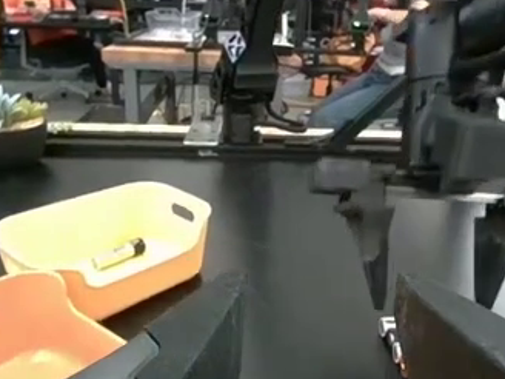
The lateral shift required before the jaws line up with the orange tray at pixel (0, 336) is eighteen centimetres to the left.
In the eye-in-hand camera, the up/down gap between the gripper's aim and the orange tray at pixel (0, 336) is twelve centimetres down.
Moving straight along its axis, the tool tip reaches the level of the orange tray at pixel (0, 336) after seventeen centimetres.
